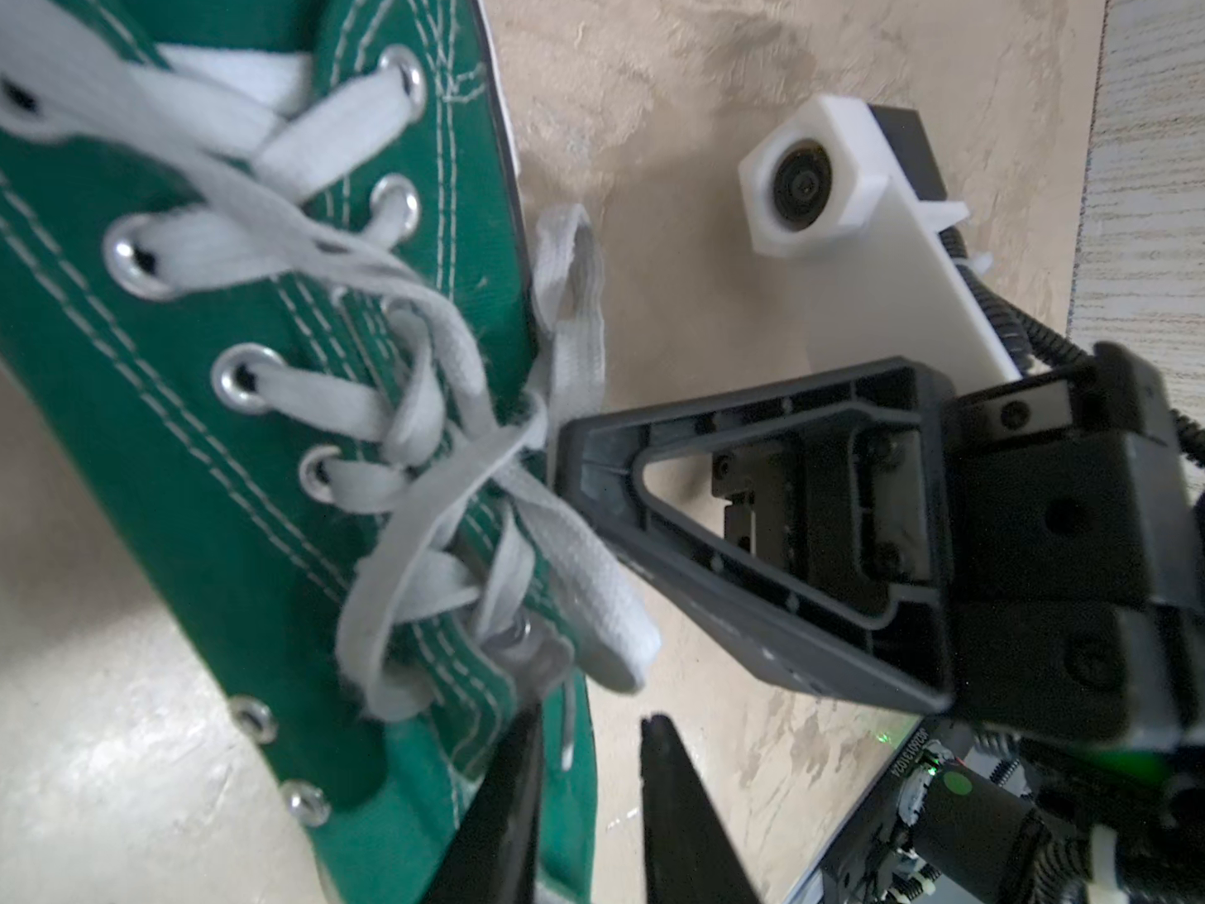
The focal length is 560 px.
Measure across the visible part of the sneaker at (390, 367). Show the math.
Physical span ≈ 9.3 cm
Endpoints: (101, 500), (599, 272)
Span in the image = √((599 - 101)² + (500 - 272)²) = 548 px
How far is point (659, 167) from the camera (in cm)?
16.3
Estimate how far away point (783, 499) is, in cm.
12.8
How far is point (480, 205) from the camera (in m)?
0.102
